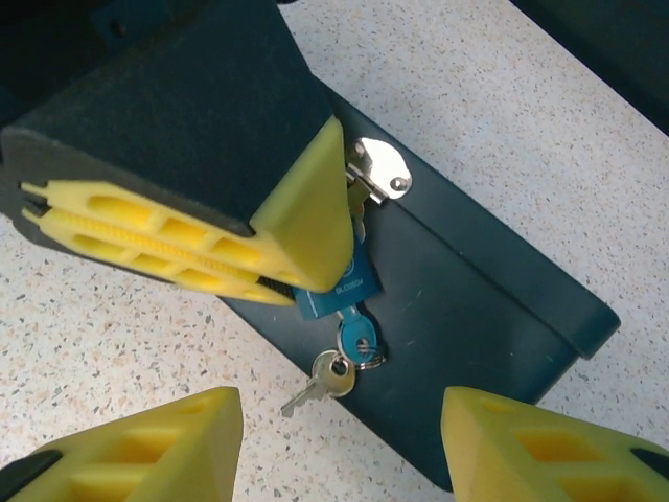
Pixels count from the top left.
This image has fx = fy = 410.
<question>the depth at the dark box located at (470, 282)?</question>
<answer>12.2 cm</answer>
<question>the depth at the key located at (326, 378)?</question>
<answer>12.2 cm</answer>
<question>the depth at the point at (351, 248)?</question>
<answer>10.7 cm</answer>
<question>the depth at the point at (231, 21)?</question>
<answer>7.8 cm</answer>
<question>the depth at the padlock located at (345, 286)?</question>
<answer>11.1 cm</answer>
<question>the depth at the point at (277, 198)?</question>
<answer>7.6 cm</answer>
